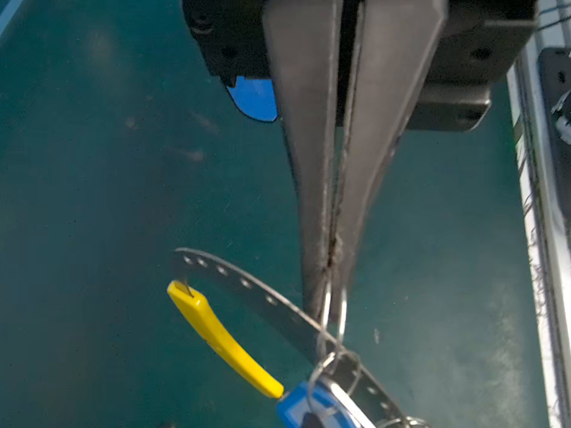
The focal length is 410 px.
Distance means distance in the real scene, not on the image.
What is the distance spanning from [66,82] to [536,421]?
0.590 m

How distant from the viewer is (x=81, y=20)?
560 millimetres

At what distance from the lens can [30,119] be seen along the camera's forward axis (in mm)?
484

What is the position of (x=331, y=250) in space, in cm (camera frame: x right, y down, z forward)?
(1.1, 0.9, 10.9)

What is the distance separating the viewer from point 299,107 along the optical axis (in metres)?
0.109

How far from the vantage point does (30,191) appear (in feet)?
1.441

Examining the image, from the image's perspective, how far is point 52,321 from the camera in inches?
14.82

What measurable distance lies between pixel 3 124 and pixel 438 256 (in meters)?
0.526

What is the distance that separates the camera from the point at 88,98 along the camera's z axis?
1.621ft

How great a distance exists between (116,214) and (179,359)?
0.524ft

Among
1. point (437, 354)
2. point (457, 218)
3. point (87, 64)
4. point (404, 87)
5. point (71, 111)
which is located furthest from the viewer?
point (87, 64)

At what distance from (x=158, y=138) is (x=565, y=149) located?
41.3cm

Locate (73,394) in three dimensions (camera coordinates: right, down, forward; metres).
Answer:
(-0.187, 0.148, 0.349)

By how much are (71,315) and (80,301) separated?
14 mm

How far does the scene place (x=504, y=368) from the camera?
35.5 centimetres

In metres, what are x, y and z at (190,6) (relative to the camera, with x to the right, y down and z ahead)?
(-0.029, -0.058, 0.118)

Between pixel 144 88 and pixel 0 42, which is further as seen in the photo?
pixel 0 42

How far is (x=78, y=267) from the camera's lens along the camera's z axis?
39.9 cm

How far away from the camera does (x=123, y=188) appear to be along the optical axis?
1.428ft

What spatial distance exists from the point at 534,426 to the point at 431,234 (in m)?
0.152

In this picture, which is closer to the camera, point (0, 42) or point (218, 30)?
point (218, 30)

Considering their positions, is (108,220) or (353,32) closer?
(353,32)

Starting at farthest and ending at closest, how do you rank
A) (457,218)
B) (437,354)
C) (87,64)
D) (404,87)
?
(87,64) → (457,218) → (437,354) → (404,87)
